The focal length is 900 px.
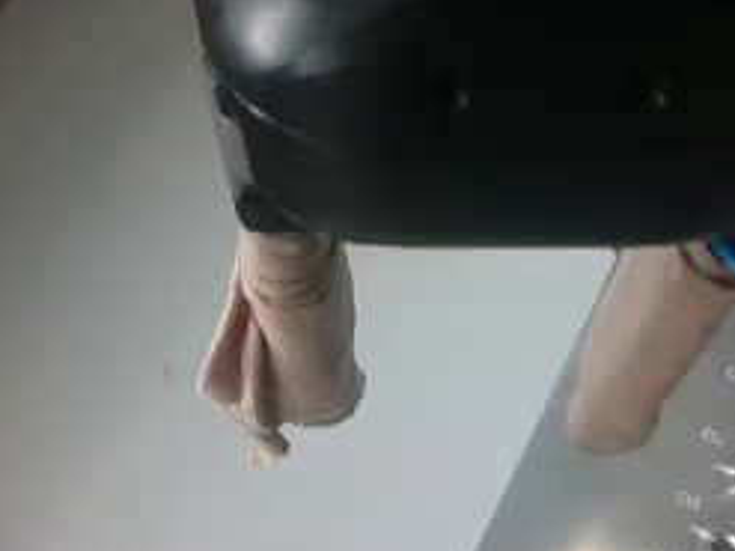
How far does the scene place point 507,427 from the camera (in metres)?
1.059

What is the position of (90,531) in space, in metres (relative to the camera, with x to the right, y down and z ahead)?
(-0.359, 0.334, 1.186)

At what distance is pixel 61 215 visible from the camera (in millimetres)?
1637

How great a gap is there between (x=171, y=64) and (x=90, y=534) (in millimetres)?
962

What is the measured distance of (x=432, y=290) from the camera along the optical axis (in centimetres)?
122.0

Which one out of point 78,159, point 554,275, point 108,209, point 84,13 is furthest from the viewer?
point 84,13

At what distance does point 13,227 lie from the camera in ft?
5.505

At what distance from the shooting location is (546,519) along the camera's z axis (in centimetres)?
24.1

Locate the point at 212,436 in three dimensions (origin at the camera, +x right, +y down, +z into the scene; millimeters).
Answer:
(-205, 214, 1206)

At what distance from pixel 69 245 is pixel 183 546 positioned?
0.654 m

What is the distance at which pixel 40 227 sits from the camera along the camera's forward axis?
1642 mm

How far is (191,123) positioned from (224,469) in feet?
2.356

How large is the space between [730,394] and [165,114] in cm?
156.1

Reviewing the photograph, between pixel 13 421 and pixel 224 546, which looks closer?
pixel 224 546

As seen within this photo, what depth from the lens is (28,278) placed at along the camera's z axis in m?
1.567

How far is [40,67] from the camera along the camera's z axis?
6.545 feet

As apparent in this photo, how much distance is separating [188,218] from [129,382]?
0.992 ft

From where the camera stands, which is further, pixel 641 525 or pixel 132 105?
pixel 132 105

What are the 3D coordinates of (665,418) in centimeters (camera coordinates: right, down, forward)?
(8.3, 4.0, 24.5)

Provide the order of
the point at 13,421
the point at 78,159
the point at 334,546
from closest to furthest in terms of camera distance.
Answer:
the point at 334,546 → the point at 13,421 → the point at 78,159

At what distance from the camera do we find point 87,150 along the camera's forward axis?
1728mm

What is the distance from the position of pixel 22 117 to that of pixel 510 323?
3.986 feet
